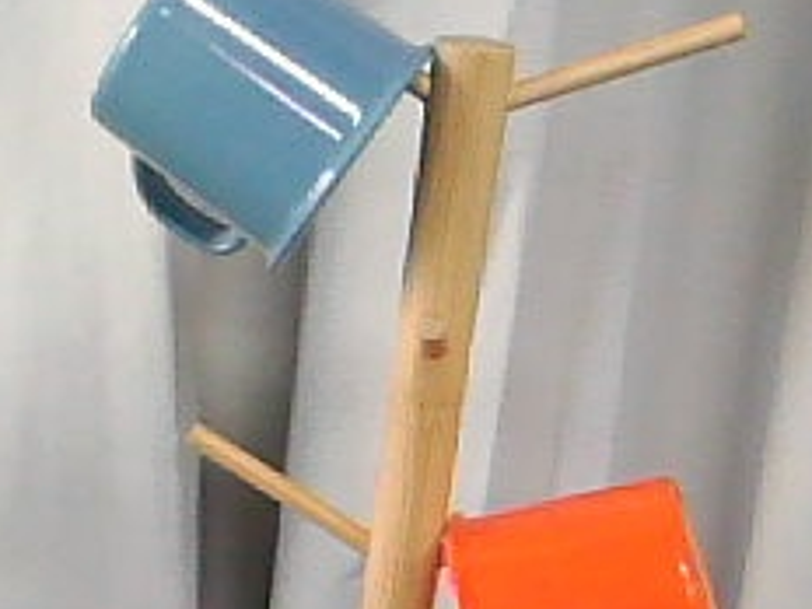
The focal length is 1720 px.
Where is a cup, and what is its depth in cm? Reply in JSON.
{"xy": [243, 89], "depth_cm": 44.3}
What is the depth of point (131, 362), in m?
0.658
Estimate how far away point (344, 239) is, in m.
0.641
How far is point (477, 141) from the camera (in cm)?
45.5
